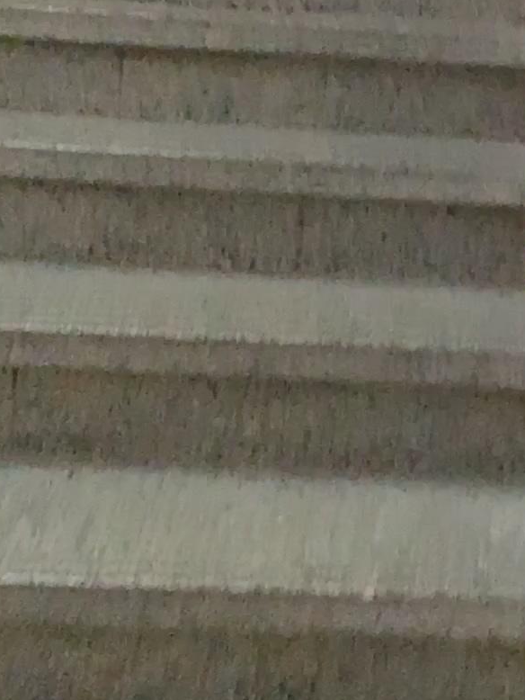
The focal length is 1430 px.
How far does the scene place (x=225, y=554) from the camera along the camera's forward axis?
4.78ft

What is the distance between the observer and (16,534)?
1.47 meters

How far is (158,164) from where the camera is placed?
1.86 m

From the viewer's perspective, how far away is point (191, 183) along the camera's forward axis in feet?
6.10

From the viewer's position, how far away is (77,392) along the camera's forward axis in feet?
5.46

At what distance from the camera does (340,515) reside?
153 centimetres

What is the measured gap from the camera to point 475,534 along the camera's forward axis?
1508mm

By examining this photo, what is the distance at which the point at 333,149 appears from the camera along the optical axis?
1.88m

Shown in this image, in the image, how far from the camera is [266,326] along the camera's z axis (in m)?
1.74
